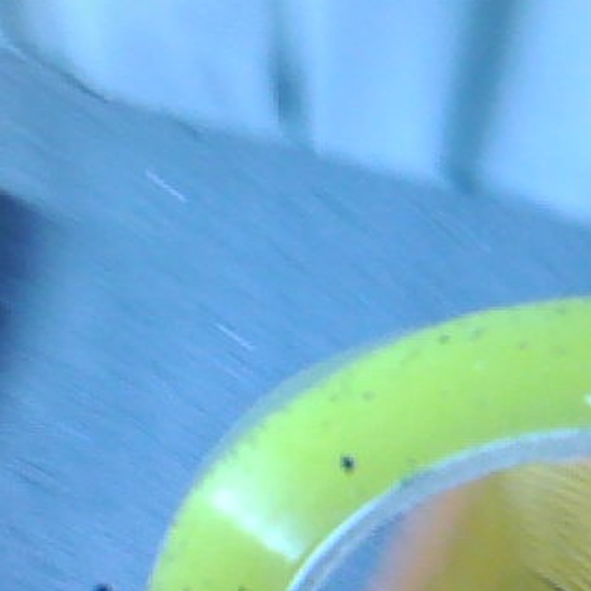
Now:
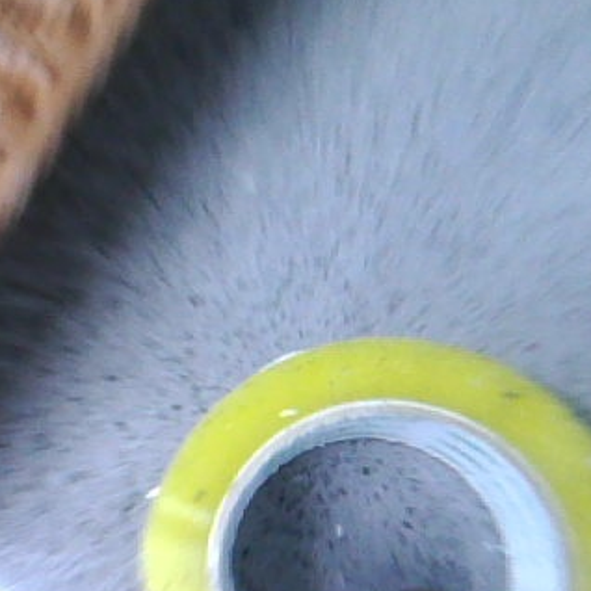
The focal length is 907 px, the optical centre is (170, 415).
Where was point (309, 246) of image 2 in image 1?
[8, 516]
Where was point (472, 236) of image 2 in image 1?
[111, 492]
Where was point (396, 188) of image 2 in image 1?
[60, 471]
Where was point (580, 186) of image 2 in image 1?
[171, 451]
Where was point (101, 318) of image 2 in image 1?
out of view
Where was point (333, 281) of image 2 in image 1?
[27, 536]
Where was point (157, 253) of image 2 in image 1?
out of view
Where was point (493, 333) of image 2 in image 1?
[133, 551]
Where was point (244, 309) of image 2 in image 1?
out of view
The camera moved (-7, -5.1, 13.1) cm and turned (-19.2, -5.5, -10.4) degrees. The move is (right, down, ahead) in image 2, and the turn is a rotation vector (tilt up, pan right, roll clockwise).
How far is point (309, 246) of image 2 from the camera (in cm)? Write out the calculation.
In image 1: (8, 516)
Lens distortion: small
With the camera's turn undone = (8, 516) rotated by (19.2, 5.5, 10.4) degrees = (106, 187)
Shift in x = 106 - 309 = -203 px
Pixels from centre = 106 - 170 = -64 px
Depth = (focal length * move right - pixels from centre * move ahead) / shift = (907 * (-7) - (-64) * 13.1) / (-203) = (-6349 - (-838.4)) / (-203) = -5510.6 / (-203) = 27.1 cm
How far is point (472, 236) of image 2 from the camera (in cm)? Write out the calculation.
In image 1: (111, 492)
Lens distortion: small
With the camera's turn undone = (111, 492) rotated by (19.2, 5.5, 10.4) degrees = (213, 180)
Shift in x = 213 - 472 = -259 px
Pixels from centre = 213 - 170 = 43 px
Depth = (focal length * move right - pixels from centre * move ahead) / shift = (907 * (-7) - 43 * 13.1) / (-259) = (-6349 - 563.3) / (-259) = -6912.3 / (-259) = 26.7 cm
